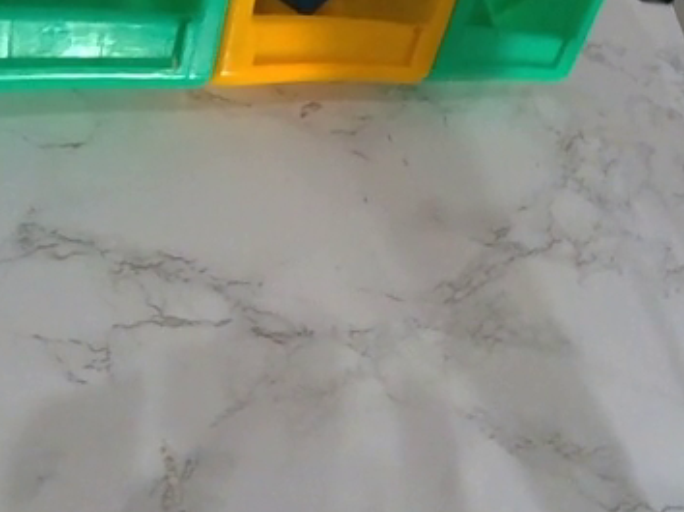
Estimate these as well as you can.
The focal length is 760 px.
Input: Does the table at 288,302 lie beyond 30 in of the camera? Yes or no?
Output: no
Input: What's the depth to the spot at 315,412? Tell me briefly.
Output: 12.4 in.
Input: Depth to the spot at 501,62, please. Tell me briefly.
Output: About 15.4 in from the camera.
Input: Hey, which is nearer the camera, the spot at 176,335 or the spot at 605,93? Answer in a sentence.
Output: I'd say the spot at 176,335.
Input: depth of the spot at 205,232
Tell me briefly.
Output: About 11.9 in.
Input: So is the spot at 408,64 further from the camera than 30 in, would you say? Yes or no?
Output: no
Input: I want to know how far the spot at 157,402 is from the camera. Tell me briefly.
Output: About 10.8 in.
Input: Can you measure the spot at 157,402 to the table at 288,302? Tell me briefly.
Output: Best guess: 2.8 in.
